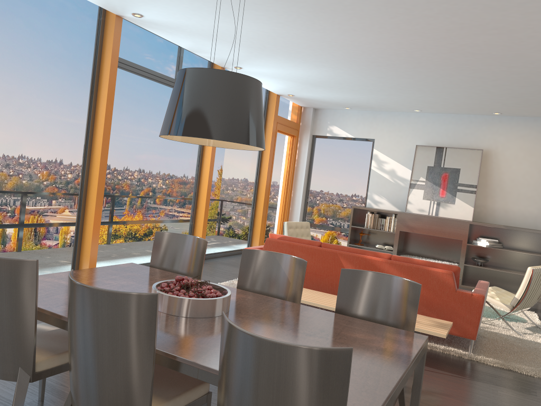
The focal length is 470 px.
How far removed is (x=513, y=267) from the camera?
8.33 meters

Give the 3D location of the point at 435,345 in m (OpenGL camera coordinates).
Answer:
(1.62, -1.44, -4.60)

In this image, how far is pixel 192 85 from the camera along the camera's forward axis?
7.50 ft

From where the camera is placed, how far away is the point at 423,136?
9.24 m

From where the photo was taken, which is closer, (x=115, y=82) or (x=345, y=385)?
(x=345, y=385)

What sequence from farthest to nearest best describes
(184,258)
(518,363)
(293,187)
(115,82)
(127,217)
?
(293,187), (127,217), (115,82), (518,363), (184,258)

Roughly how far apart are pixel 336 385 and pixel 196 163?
6296 millimetres

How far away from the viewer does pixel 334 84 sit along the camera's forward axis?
767cm

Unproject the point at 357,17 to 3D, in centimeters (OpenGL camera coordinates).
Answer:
(86, 179, -461)

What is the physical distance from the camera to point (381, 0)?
13.6 ft

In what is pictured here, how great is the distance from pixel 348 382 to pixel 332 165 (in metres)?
8.91

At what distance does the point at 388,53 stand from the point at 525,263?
4.93m

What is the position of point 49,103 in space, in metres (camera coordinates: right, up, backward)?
(-2.38, 1.03, -5.03)

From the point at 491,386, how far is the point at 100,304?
339 centimetres

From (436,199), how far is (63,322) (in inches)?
307

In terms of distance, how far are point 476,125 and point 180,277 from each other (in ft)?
25.7

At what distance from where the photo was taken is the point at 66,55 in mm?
5150

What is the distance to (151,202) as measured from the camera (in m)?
6.64

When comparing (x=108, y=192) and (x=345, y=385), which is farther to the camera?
(x=108, y=192)

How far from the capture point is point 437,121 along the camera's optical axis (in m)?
9.13

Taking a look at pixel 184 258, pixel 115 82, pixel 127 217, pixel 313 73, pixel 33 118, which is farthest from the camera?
pixel 313 73

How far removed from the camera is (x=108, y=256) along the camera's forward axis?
238 inches

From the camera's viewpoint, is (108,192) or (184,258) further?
(108,192)
